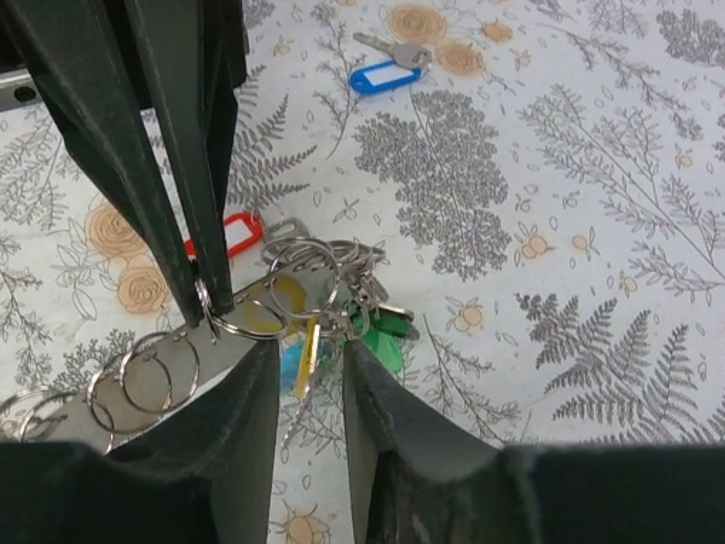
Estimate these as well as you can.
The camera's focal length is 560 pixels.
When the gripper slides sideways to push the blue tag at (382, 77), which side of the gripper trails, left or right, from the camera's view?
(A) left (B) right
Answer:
(A) left
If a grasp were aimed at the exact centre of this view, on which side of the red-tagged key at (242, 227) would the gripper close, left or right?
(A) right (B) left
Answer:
(A) right
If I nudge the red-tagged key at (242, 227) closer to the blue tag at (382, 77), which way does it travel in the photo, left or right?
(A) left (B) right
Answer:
(B) right
